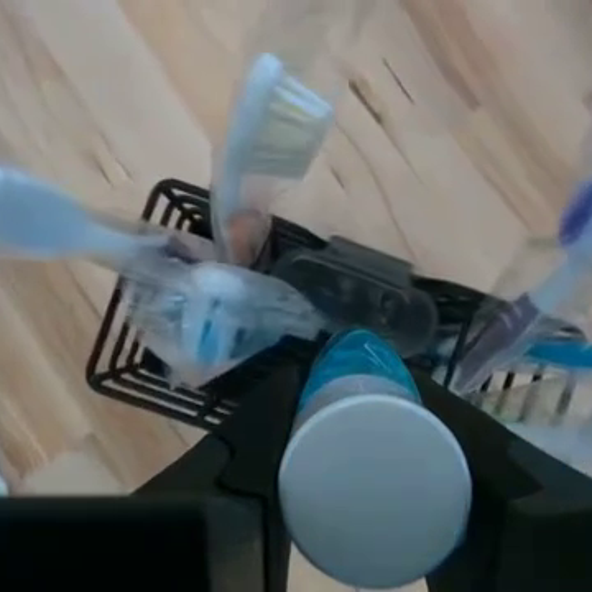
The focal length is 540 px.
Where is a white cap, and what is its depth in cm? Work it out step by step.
Location: (374, 479)
Edge pixels: (280, 490), (471, 490)
Size in the image = 471 - 280 = 191 px
Physical size ≈ 2.3 cm
Distance from the camera = focal length × physical size / size in the image = 540 × 2.3 / 191 = 6.5 cm
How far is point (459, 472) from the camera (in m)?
0.065
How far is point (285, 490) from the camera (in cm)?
6.5
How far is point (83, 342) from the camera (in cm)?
27.3
